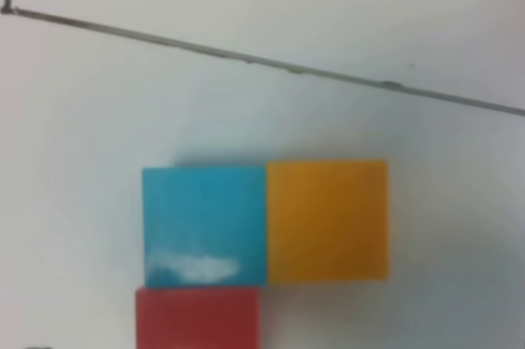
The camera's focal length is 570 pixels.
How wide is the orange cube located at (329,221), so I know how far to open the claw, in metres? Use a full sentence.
Measured across, the orange cube located at (329,221) comes to 0.039 metres.
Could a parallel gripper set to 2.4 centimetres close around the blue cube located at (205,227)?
no
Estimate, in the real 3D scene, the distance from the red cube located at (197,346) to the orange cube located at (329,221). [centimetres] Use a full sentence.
Taking depth into account, the red cube located at (197,346) and the orange cube located at (329,221) are 5.8 centimetres apart.
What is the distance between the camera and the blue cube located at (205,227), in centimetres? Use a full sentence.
The distance from the camera to the blue cube located at (205,227) is 18.3 centimetres.
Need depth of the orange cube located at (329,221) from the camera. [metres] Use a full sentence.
The orange cube located at (329,221) is at a depth of 0.183 metres.
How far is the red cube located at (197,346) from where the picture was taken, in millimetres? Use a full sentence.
In camera coordinates, the red cube located at (197,346) has a depth of 179 millimetres.
